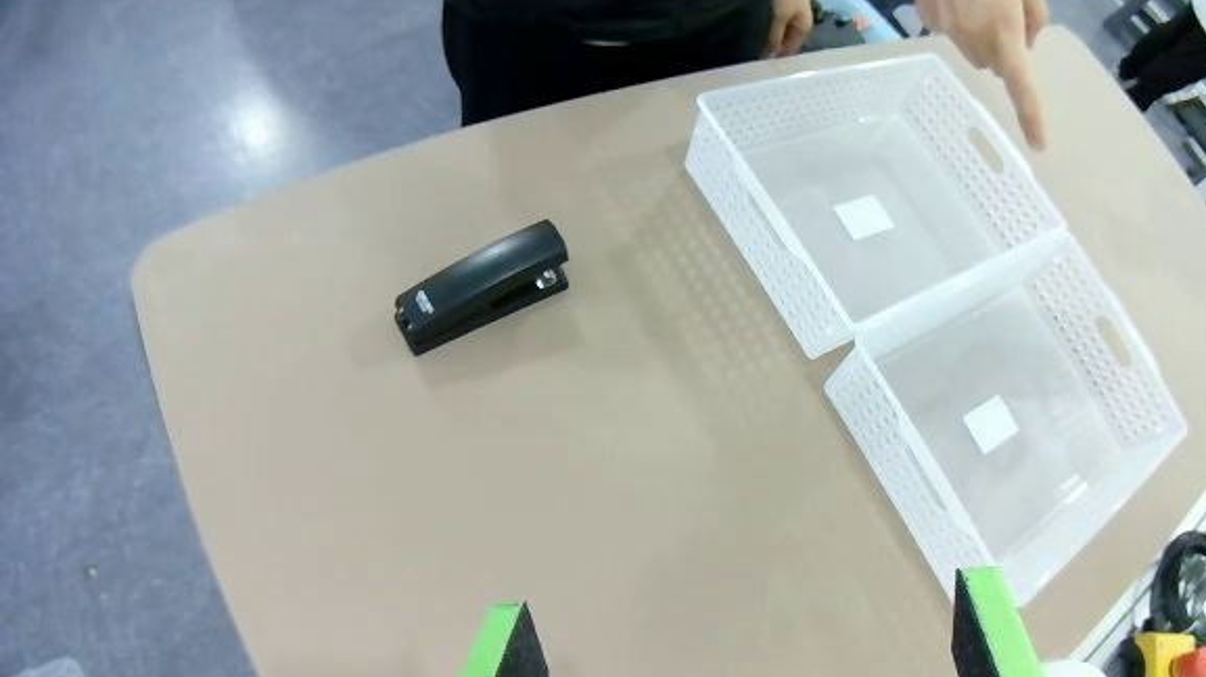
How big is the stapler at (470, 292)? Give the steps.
Actual span ≈ 11.7 cm
Edge pixels: (397, 326), (564, 249)
Apparent span = √((564 − 397)² + (326 − 249)²) = 184 px
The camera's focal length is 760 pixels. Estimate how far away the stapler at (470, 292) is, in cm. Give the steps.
Distance = focal length × actual span / apparent span = 760 × 11.7 / 184 = 48.3 cm
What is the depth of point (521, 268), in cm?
46.7
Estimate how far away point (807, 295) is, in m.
0.52
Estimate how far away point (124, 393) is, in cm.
120.2
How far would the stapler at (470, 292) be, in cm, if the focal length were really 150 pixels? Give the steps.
Distance = focal length × actual span / apparent span = 150 × 11.7 / 184 = 9.5 cm
